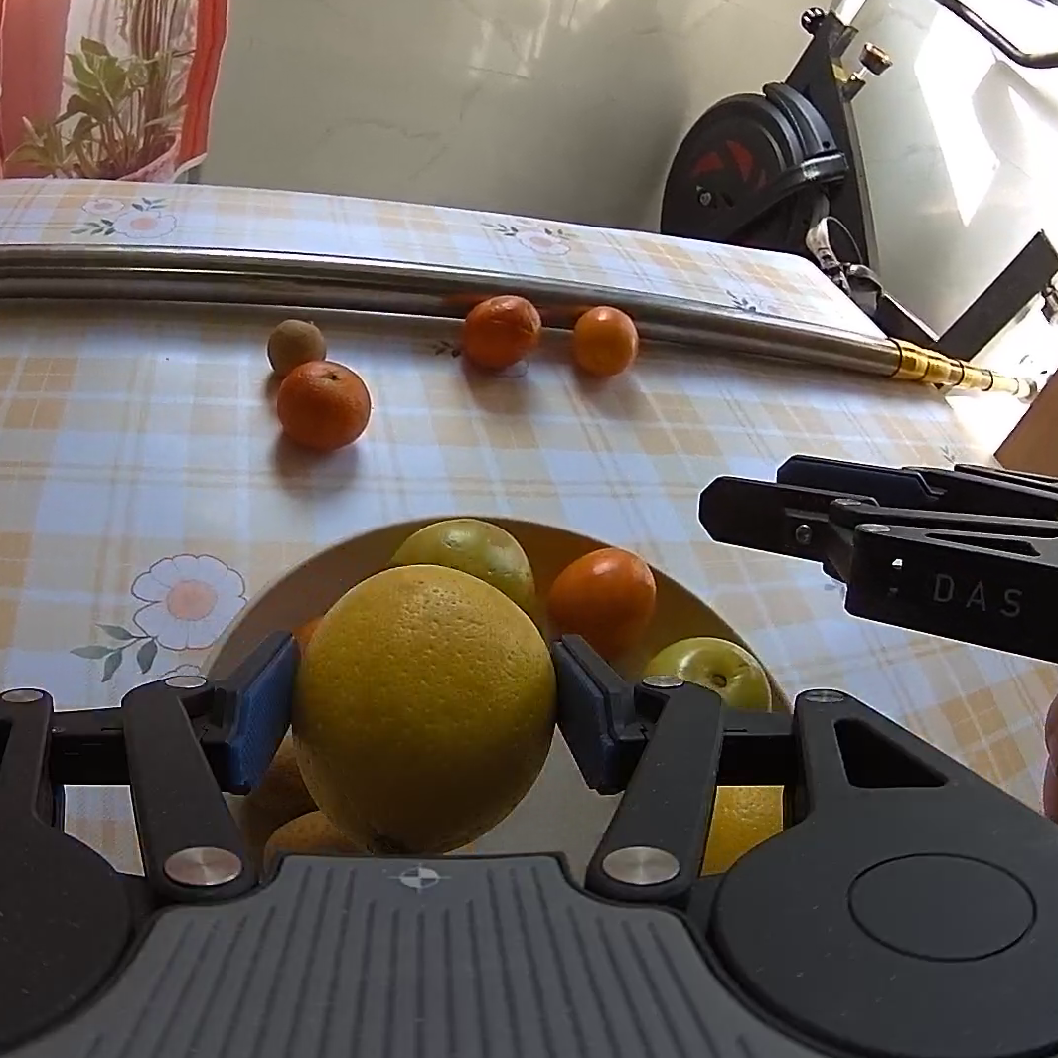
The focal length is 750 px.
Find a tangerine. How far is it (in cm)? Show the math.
Position in the image: (322, 403)
Edge pixels: (309, 361), (338, 448)
Size in pixels = √((338 - 309)² + (448 - 361)²) = 92 px
Actual size ≈ 3.6 cm
Depth = focal length · actual size / size in pixels = 750 · 3.6 / 92 = 29.3 cm
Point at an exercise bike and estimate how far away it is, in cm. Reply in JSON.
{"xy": [769, 165], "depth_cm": 113.2}
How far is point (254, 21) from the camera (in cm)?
114.5
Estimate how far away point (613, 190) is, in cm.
155.2
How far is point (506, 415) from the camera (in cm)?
34.9
